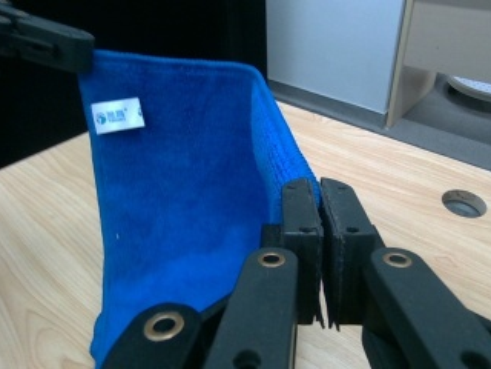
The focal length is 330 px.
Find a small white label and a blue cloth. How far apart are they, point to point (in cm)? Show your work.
Small white label: pixel (117, 114), depth ≈ 23.6 cm
Blue cloth: pixel (191, 172), depth ≈ 25.9 cm
Gap in the image plane ≈ 6.1 cm
Depth gap = 25.9 - 23.6 = 2.3 cm
Straight-line distance = √(gap in the image plane² + depth gap²) = √(6.1² + 2.3²) = 6.5 cm
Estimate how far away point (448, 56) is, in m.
1.350
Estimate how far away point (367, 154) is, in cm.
48.5
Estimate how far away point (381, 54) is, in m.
1.483
